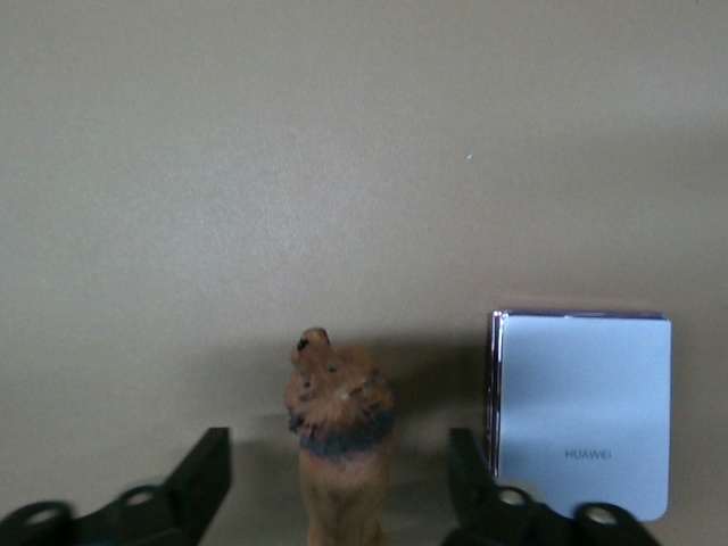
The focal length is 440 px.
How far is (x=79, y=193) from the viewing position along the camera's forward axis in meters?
0.187

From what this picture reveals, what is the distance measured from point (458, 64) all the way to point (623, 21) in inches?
3.02

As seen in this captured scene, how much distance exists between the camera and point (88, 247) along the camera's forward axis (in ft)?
0.613

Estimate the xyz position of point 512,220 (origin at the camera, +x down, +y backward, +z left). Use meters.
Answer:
(-0.025, -0.192, -0.063)

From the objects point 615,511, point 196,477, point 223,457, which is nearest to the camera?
point 615,511

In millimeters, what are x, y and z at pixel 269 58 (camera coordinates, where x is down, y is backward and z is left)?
(-95, -190, 43)

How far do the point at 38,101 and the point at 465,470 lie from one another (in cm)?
22.2

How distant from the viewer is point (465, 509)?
124 mm

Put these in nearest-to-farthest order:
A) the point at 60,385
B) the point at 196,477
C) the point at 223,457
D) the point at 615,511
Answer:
1. the point at 615,511
2. the point at 196,477
3. the point at 223,457
4. the point at 60,385

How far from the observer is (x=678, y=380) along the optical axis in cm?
19.3

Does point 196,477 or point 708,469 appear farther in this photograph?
point 708,469

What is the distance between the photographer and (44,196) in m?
0.186

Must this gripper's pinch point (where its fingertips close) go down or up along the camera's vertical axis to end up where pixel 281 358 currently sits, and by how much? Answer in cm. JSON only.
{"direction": "up", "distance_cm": 2.7}

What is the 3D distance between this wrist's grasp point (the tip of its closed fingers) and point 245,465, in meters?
0.052

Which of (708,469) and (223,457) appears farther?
(708,469)

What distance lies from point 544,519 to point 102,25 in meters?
0.243

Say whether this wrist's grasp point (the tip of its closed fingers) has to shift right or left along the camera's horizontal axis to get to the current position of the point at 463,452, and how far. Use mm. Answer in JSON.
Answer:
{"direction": "right", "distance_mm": 40}

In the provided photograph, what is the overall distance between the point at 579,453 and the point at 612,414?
0.064ft

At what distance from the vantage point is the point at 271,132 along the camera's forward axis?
190 millimetres

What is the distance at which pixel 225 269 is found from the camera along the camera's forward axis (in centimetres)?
18.9

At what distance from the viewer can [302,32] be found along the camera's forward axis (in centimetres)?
19.1

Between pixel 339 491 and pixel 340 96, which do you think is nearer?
pixel 339 491

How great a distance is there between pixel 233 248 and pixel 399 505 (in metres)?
0.132

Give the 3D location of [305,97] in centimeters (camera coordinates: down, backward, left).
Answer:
(-7.8, -19.1, 2.7)

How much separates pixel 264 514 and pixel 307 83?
7.37 inches

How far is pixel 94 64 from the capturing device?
0.187 m

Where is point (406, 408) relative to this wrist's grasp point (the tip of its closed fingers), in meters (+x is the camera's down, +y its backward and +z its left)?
(-0.006, -0.025, -0.027)
